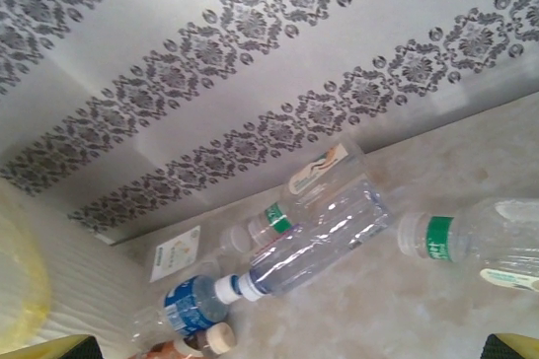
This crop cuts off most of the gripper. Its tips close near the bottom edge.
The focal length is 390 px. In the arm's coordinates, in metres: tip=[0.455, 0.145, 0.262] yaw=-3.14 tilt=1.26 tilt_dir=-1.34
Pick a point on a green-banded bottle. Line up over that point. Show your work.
Green-banded bottle: pixel (527, 248)
Where the gripper would land: below the image
Offset right in the image ≈ 0.061 m
Offset up in the image ≈ 0.147 m
Image right, in the arm's axes = (cos(yaw), sin(yaw)) = (cos(-3.14), sin(-3.14)) = (-1.000, -0.002)
Image up, in the arm's axes = (-sin(yaw), cos(yaw)) = (0.002, -1.000)
Move = offset right × image right + offset up × image up = 0.061 × (-1.000, -0.002) + 0.147 × (0.002, -1.000) = (-0.061, -0.147) m
Goal = tip + move = (0.455, 0.145) + (-0.061, -0.147) = (0.394, -0.002) m
Length of the move = √((-0.061)² + (-0.147)²) = 0.159 m
Lined up before moving (within 0.02 m)? 0.159 ≥ 0.02, so no
